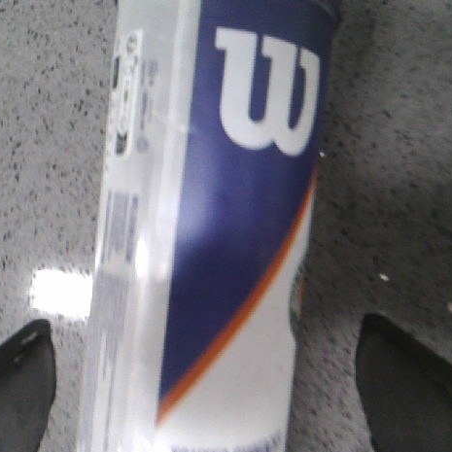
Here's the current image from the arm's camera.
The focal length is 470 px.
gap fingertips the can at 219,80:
6 centimetres.
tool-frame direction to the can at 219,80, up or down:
Up.
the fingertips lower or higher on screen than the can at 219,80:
Lower.
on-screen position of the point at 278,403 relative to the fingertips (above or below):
Below.
